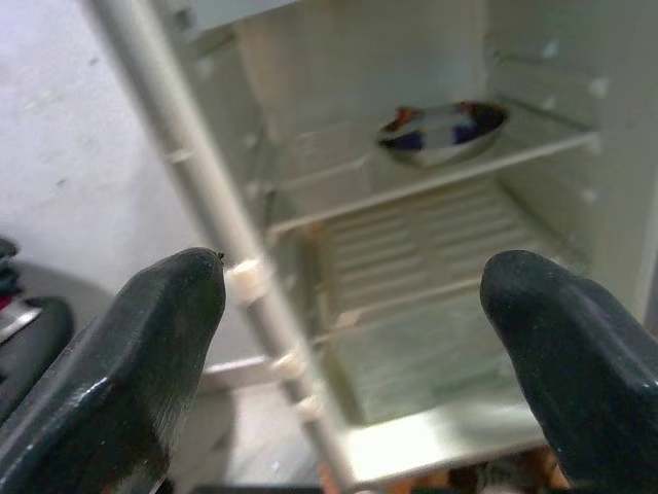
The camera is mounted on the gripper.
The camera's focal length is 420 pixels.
Which has more distance from the camera: the point at <290, 331> or the point at <190, 297>?
The point at <290, 331>
Between the point at <381, 243> and the point at <115, 338>, what's closest to the camera?
The point at <115, 338>
From where this photo was taken, how far away is the point at <279, 317> in centimeters?
44.6 centimetres
How far would I have to move to get from the point at <290, 331> to the point at <190, 297> in a straight line in centimeters?
39.7 centimetres
What depth does the camera see the point at <379, 431> at in centimeters?
69.2 centimetres
Could you estimate how far the point at <253, 45> is from the camera in centimeters?
62.2 centimetres
